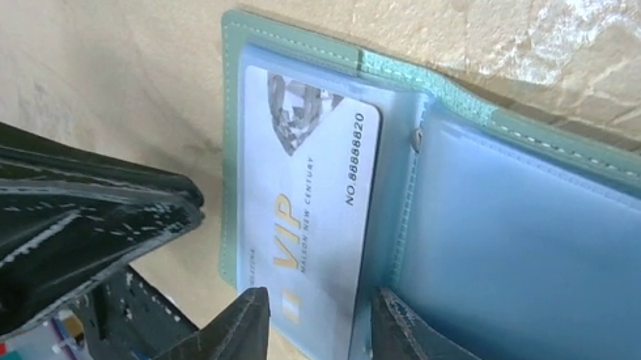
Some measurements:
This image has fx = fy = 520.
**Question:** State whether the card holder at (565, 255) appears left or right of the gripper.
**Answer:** right

